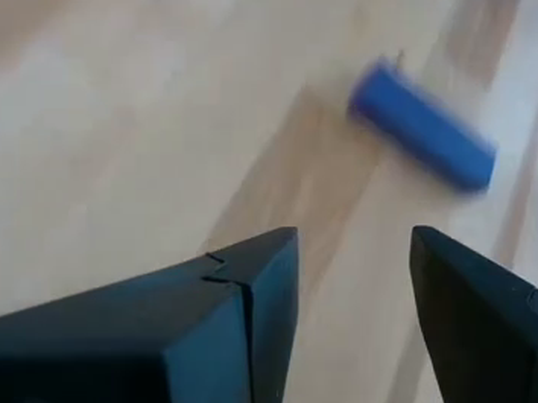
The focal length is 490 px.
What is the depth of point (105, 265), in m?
0.15
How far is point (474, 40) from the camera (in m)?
0.28
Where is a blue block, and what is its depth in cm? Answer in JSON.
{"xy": [394, 105], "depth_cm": 21.7}
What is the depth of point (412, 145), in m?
0.22
